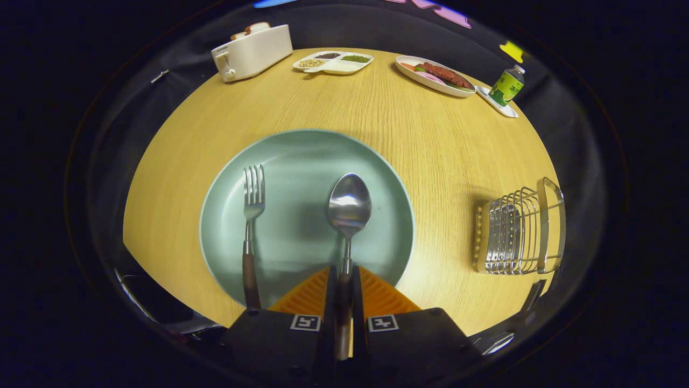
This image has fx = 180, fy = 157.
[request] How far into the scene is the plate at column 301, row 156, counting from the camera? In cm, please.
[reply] 18.0 cm
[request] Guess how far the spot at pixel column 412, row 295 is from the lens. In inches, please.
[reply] 5.8 in
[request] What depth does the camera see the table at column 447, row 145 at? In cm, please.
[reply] 20.5 cm
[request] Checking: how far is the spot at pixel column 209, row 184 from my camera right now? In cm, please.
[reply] 17.5 cm
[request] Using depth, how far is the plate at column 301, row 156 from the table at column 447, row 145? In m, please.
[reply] 0.190 m
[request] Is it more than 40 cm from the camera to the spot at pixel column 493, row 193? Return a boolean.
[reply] false
